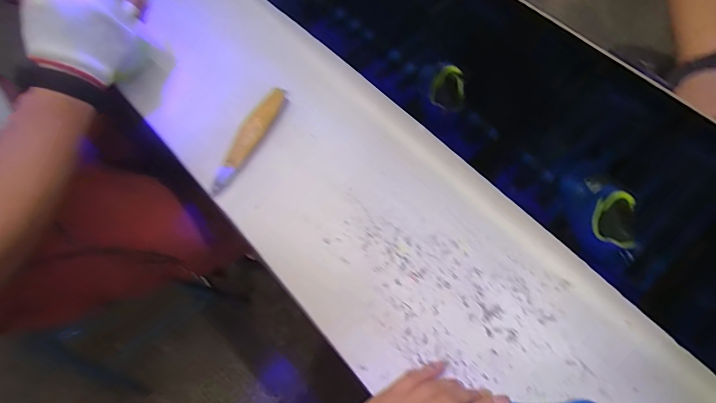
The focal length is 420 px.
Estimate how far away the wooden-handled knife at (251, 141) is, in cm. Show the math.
Edges: (282, 88), (210, 191)
Physical span across the view: about 16.2 cm
Apparent span = sqrt((282 - 210)^2 + (191 - 88)^2) = 126 px
Distance = focal length * physical span / apparent span = 420 * 16.2 / 126 = 54.0 cm
